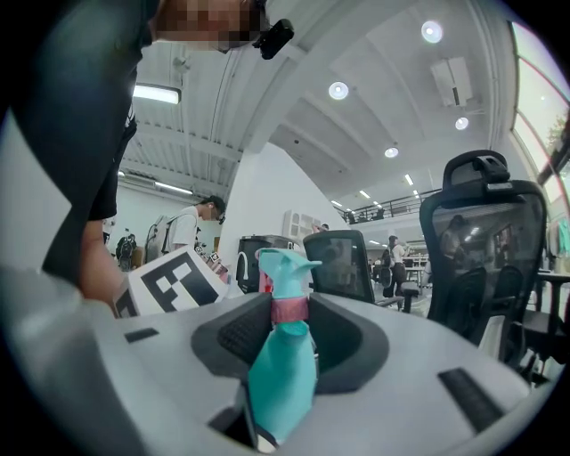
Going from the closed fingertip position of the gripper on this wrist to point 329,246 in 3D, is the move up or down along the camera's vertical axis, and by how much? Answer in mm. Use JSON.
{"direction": "down", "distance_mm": 50}

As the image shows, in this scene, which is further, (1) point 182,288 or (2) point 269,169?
(2) point 269,169

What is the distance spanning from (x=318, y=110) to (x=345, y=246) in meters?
4.398

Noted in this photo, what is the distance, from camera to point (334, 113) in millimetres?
3208

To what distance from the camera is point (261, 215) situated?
8.884 feet

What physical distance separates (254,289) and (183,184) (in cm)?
378.1

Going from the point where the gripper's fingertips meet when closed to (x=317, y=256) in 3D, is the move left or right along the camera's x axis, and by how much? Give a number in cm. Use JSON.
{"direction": "right", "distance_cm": 17.5}

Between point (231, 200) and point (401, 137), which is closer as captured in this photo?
point (231, 200)

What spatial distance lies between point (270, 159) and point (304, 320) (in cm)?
338.9

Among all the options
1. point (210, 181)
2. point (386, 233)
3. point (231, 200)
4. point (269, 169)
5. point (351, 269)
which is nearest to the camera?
point (351, 269)

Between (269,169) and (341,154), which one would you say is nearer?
(269,169)

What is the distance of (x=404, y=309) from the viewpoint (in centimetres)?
47.6

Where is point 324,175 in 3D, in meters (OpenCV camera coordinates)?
(1.587, -2.407, 5.896)

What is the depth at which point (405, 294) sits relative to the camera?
1.631 feet

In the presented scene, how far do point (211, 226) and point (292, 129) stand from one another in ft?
13.172

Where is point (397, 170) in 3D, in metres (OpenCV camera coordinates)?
(4.154, -2.187, 4.167)

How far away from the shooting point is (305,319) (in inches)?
3.80

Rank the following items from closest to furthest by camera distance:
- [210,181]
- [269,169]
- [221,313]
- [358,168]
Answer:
1. [221,313]
2. [269,169]
3. [210,181]
4. [358,168]

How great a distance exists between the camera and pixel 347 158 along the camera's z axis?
5.008 meters

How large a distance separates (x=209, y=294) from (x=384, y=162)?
6.399 metres

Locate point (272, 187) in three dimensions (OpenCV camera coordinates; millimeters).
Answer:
(-391, -891, 2948)

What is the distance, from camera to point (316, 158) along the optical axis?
5205 millimetres

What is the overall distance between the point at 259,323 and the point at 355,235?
21.37 inches

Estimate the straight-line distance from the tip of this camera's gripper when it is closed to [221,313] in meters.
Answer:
0.054

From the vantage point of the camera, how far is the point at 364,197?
18.398 ft

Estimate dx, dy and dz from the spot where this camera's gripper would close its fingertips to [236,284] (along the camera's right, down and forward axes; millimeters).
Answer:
(-434, 419, 901)

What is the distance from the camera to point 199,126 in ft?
5.306
